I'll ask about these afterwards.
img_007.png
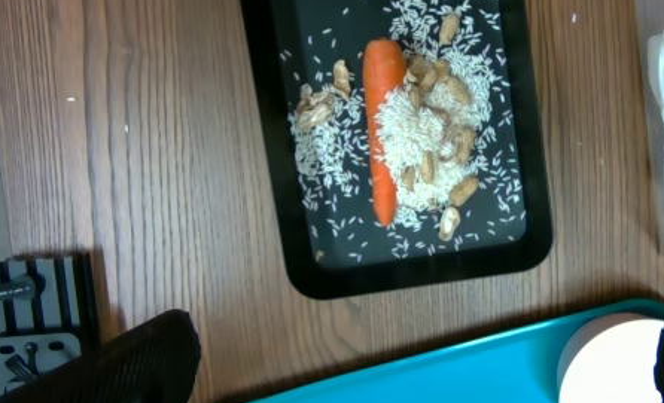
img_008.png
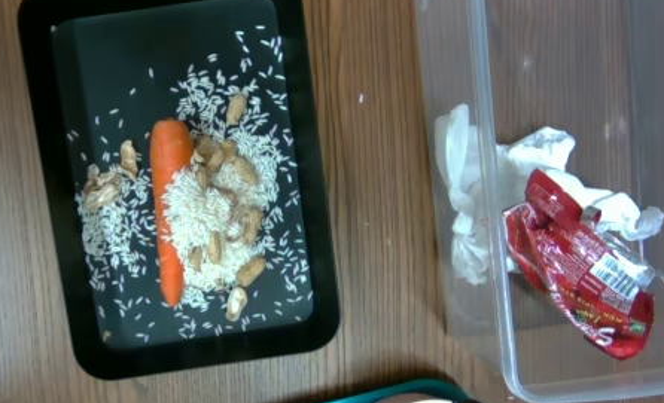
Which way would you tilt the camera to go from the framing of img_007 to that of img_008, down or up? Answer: up
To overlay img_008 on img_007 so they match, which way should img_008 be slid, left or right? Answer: right
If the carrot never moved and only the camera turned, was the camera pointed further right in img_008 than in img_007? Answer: yes
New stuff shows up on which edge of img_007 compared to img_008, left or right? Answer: left
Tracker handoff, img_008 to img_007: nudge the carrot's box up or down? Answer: up
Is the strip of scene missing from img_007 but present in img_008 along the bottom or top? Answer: top
